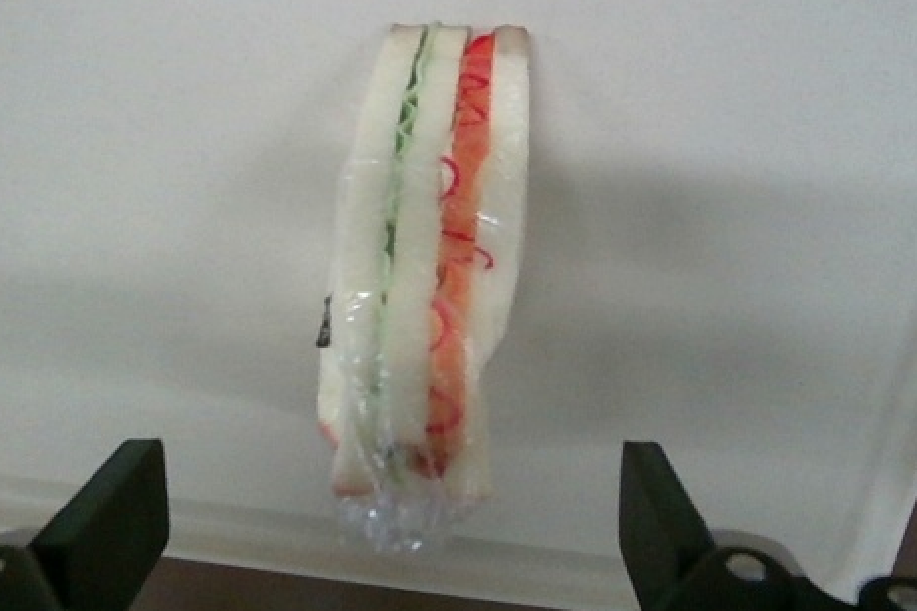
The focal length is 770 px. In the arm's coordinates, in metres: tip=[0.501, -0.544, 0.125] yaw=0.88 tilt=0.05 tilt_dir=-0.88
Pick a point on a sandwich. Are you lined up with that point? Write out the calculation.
Sandwich: pixel (422, 315)
Spot straight below the gripper: (408, 393)
Offset right in the picture: about 0.005 m
Offset up in the picture: about 0.019 m
Picture right, in the arm's axes = (cos(yaw), sin(yaw)) = (cos(0.88), sin(0.88)) = (0.637, 0.771)
Picture up, in the arm's axes = (-sin(yaw), cos(yaw)) = (-0.771, 0.637)
Move = offset right * picture right + offset up * picture up = 0.005 * (0.637, 0.771) + 0.019 * (-0.771, 0.637) = (-0.011, 0.016) m
Target = tip + move = (0.501, -0.544) + (-0.011, 0.016) = (0.490, -0.528) m
Distance to move = sqrt((-0.011)^2 + 0.016^2) = 0.019 m
Lined up (within 0.02 m)? 0.019 < 0.02, so yes
